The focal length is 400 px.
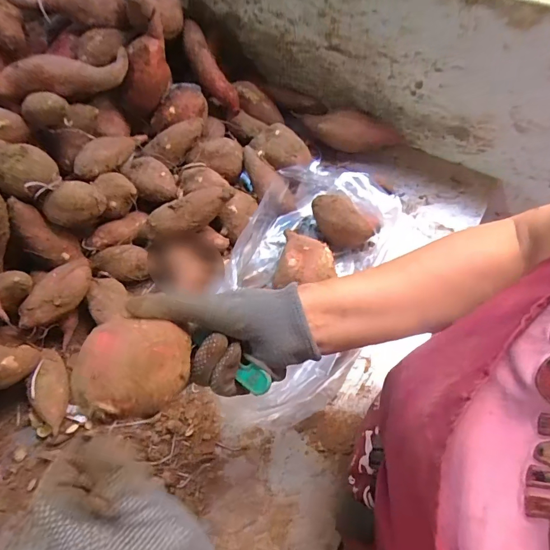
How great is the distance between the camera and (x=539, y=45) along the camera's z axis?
475mm

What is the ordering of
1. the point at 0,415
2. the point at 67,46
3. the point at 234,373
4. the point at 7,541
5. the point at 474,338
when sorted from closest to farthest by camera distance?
the point at 474,338 < the point at 234,373 < the point at 7,541 < the point at 0,415 < the point at 67,46

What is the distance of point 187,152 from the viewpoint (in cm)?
60.7

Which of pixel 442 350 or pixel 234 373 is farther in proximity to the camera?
pixel 234 373

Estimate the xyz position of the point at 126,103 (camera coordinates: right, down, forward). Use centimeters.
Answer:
(-22.2, -25.7, 60.6)

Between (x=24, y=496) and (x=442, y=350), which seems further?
(x=24, y=496)

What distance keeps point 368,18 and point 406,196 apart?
0.250 meters

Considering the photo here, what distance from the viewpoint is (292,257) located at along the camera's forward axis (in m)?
0.497

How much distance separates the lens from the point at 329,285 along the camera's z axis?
1.010ft

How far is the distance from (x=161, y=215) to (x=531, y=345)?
0.437 meters

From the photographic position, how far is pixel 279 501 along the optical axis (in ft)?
1.431

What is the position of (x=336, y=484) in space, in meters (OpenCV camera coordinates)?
(0.067, 0.228, 0.439)

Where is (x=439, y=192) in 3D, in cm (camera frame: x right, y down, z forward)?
(25.2, -12.6, 62.0)

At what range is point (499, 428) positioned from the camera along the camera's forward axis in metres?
0.210

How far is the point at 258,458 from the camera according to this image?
45.5 cm

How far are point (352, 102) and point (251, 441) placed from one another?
0.541 m

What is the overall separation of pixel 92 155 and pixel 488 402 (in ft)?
1.737

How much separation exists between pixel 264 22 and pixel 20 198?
44.4cm

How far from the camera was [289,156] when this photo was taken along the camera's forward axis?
591 millimetres

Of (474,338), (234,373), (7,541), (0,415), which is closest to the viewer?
(474,338)

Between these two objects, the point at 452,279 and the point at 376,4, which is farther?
the point at 376,4

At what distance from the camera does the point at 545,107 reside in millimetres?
525

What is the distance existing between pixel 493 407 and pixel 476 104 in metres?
0.497
